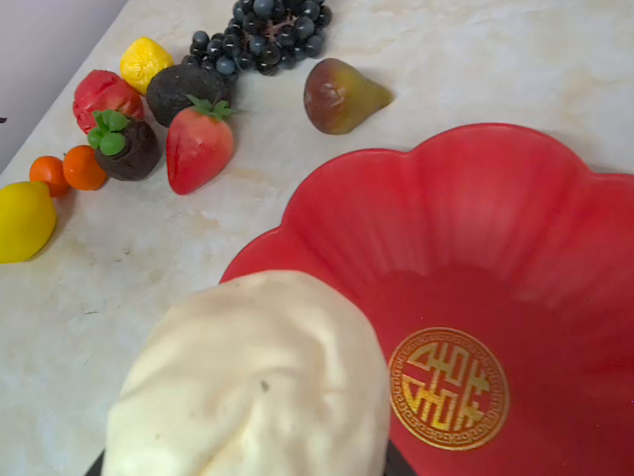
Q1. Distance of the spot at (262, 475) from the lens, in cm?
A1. About 6.9 centimeters

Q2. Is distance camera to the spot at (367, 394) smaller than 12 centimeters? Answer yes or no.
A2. Yes

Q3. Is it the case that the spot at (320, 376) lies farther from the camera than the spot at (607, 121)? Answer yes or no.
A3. No

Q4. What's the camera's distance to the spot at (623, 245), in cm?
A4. About 22.3 centimeters

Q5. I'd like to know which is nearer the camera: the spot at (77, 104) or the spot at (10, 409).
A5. The spot at (10, 409)

